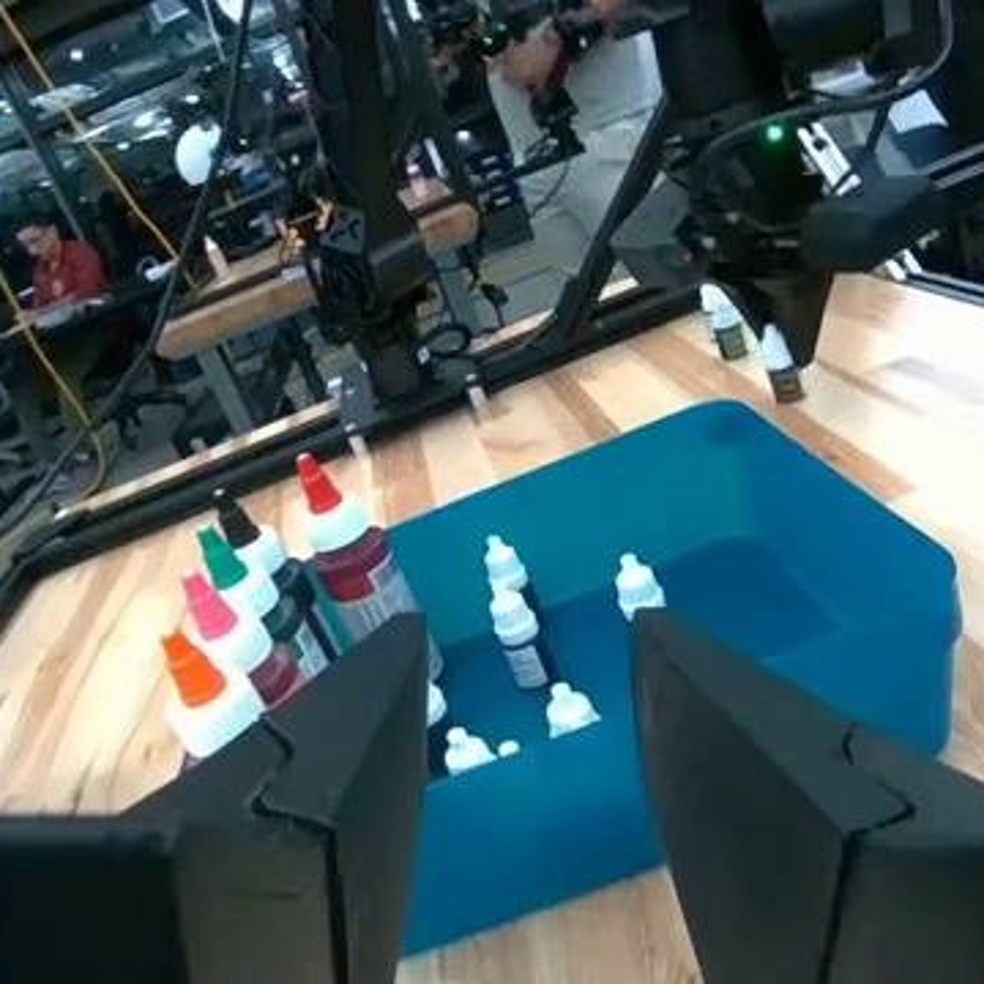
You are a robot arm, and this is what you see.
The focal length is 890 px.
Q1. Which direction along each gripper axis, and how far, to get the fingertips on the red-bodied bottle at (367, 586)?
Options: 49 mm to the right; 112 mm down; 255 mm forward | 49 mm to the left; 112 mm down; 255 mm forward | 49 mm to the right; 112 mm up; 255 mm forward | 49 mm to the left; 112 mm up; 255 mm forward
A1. 49 mm to the left; 112 mm down; 255 mm forward

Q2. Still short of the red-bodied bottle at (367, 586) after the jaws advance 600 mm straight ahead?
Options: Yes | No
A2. No

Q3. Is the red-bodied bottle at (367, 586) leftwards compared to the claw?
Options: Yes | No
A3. Yes

